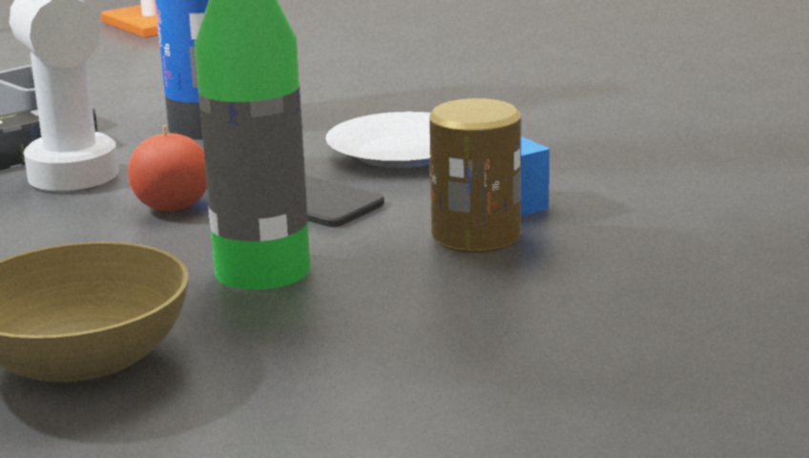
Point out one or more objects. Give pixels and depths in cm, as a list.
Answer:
- bowl (86, 303): 99.3 cm

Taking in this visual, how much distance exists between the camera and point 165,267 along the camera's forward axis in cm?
97.5

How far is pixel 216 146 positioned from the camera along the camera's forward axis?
101.2cm

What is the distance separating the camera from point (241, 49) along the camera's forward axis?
38.44 inches

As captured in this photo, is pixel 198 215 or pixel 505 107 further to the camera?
pixel 198 215

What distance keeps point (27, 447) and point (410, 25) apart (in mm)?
1101

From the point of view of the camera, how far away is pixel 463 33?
5.834 feet

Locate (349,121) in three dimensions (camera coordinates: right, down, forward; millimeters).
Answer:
(-55, -109, 1376)

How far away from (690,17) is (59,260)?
108.9 centimetres

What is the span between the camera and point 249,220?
3.362 ft

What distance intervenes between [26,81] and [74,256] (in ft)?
1.758

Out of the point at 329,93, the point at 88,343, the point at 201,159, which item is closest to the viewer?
the point at 88,343

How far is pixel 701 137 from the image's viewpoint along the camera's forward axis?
135.4 centimetres

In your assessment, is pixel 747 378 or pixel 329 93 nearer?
pixel 747 378

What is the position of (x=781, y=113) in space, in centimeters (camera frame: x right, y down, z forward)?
(39.4, -12.1, 142.1)

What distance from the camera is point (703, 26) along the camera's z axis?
1778mm

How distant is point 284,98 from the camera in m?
1.002

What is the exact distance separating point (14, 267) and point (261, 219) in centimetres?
18.2
